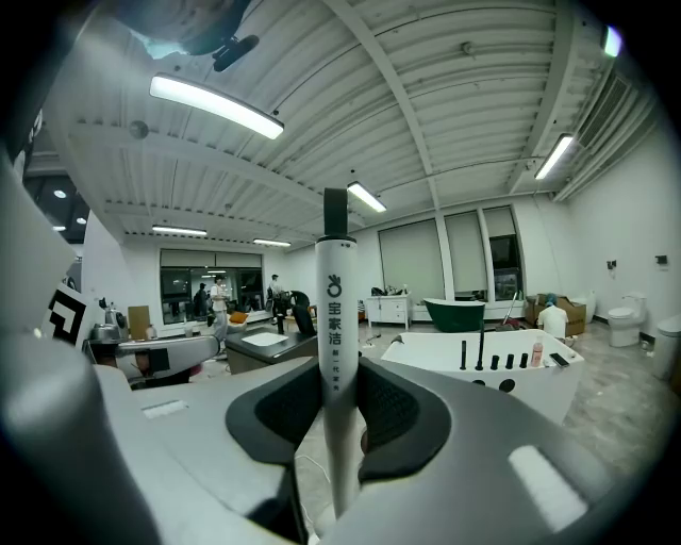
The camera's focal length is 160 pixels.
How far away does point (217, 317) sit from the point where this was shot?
That's 2.97 m.
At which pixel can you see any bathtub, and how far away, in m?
(479, 377), 0.64 m
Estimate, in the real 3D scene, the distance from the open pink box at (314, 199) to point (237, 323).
This image doesn't seem to have an open pink box in it.
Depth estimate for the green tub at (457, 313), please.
Close to 2.50 m.
